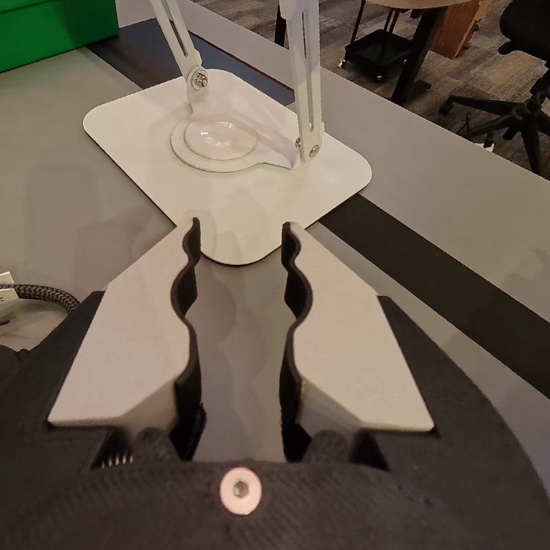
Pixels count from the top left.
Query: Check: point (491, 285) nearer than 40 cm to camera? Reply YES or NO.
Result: YES
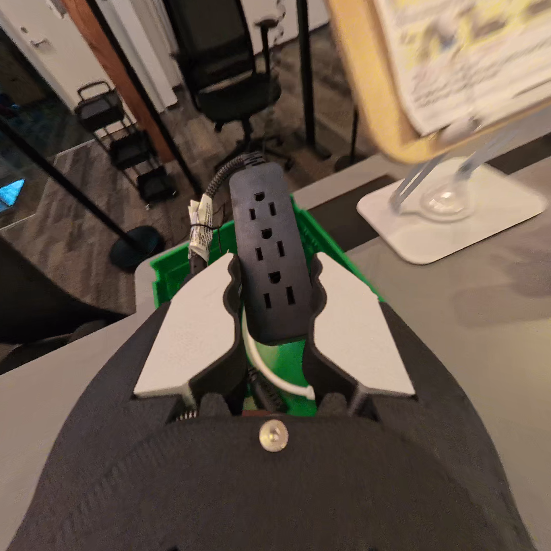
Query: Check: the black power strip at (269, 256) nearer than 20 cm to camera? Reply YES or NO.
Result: YES
